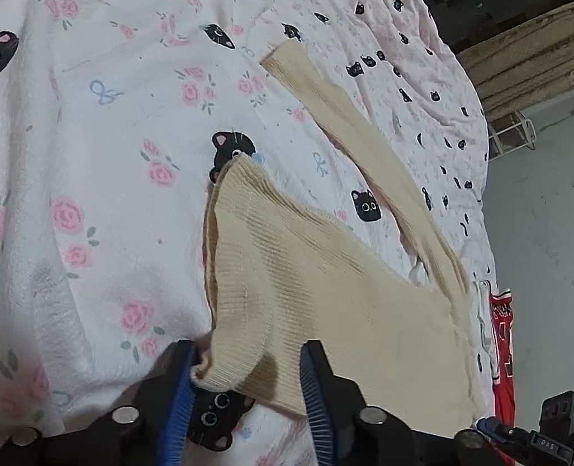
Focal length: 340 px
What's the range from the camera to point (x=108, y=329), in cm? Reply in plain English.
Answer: Looking through the camera, point (x=108, y=329) is about 8.8 centimeters away.
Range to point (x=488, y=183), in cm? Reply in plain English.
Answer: Point (x=488, y=183) is at a depth of 197.1 centimeters.
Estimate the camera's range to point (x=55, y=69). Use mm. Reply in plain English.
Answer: The camera sees point (x=55, y=69) at a depth of 95 millimeters.
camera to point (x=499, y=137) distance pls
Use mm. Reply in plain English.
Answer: Point (x=499, y=137) lies at roughly 1929 millimeters from the camera.
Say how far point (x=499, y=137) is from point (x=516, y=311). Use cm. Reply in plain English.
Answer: Going straight from point (x=499, y=137) to point (x=516, y=311) covers 117.7 centimeters.
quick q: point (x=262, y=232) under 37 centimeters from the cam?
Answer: Yes.
